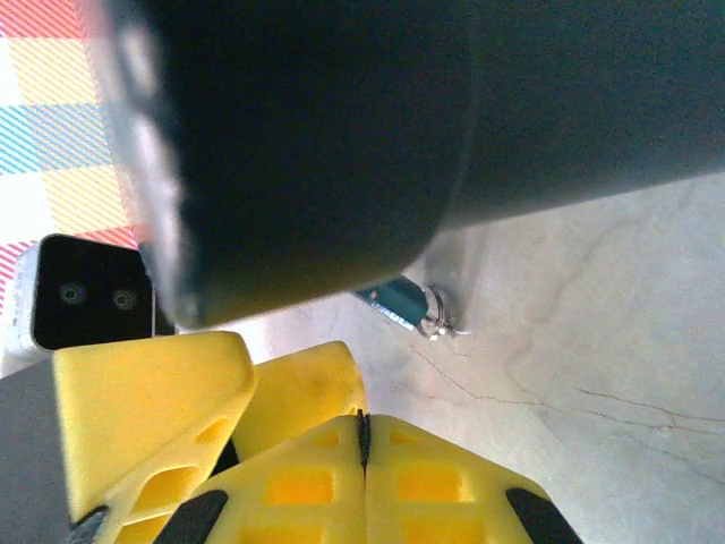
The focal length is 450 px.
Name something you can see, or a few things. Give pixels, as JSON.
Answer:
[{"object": "padlock", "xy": [397, 300]}]

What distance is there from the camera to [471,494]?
63 mm

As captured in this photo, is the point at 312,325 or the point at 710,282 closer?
the point at 710,282

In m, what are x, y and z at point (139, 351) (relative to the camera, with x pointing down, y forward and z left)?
(0.016, 0.092, 0.045)

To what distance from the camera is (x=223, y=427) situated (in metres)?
0.093

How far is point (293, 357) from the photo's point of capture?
135 millimetres

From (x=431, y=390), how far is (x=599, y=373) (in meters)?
0.065

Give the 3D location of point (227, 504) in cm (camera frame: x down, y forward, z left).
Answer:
(3.2, 6.1, 1.8)

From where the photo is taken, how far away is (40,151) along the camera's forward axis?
590 millimetres

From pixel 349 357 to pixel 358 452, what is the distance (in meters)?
0.052

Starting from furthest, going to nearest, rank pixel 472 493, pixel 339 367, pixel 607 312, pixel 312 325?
1. pixel 312 325
2. pixel 339 367
3. pixel 607 312
4. pixel 472 493

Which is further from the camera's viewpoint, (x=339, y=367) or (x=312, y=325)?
(x=312, y=325)

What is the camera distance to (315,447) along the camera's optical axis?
0.251ft

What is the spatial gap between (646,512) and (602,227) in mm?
56

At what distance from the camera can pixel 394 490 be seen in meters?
0.065

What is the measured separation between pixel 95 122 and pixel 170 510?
0.672 metres

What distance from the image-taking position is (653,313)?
2.98 inches

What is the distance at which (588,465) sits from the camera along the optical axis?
95 millimetres
